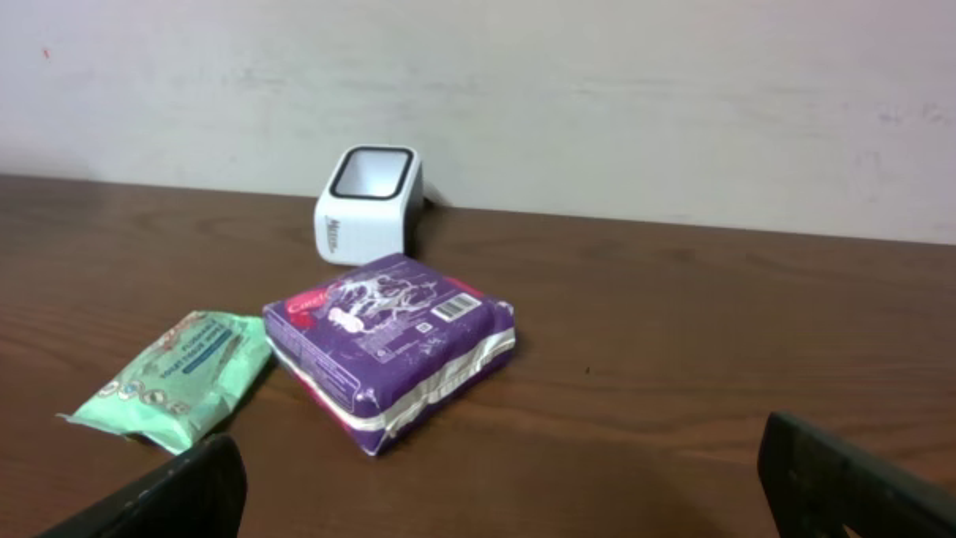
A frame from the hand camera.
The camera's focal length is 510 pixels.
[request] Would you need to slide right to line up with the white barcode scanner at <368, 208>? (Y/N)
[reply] N.
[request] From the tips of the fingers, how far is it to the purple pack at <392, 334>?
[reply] Around 22.3 cm.
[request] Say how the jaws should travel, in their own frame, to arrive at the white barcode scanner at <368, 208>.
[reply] Left by 11.2 cm, down by 6.1 cm and forward by 38.3 cm.
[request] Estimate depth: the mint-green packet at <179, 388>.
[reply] Around 31.1 cm.
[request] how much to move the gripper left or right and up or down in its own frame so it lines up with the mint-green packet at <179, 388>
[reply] Left by 19.0 cm and down by 11.7 cm.
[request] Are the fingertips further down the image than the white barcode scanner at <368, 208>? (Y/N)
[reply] Y.
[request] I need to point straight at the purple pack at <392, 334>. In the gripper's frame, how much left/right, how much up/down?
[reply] Left by 5.9 cm and down by 8.6 cm.
